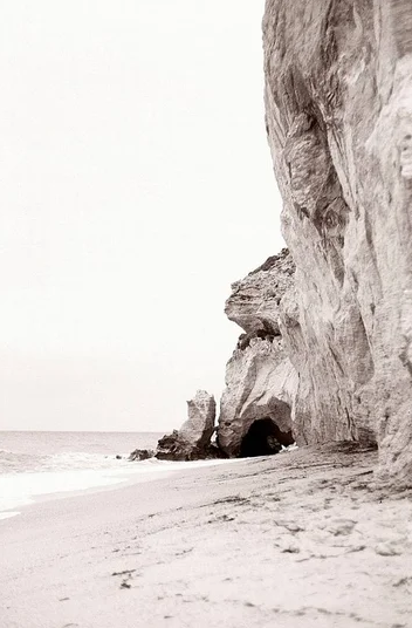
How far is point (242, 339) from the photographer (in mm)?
26065

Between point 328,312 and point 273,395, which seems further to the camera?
point 273,395

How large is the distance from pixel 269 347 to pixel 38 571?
70.1 feet

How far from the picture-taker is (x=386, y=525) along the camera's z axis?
2.72m

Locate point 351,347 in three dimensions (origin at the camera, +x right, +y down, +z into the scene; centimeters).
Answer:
(196, 45, 662)

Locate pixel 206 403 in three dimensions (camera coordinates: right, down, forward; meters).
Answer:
(0.03, 4.43, 24.36)

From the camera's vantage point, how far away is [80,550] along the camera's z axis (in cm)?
344

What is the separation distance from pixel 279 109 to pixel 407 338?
4627 mm

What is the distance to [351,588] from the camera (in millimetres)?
2156

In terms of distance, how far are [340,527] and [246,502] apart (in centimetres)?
131

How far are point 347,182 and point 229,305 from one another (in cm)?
1987

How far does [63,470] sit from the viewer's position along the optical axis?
1754cm

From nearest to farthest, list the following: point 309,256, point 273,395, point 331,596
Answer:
point 331,596 < point 309,256 < point 273,395

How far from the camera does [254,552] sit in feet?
8.79

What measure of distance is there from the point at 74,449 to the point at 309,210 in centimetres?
5123

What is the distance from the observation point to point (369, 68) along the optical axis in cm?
437

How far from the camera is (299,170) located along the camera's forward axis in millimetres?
6564

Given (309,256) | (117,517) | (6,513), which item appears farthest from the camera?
(309,256)

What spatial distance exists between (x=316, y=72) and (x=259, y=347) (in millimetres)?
19492

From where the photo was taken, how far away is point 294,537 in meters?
2.81

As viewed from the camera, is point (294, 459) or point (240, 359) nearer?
point (294, 459)

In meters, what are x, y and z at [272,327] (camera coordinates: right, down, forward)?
(3.24, 0.66, 24.10)
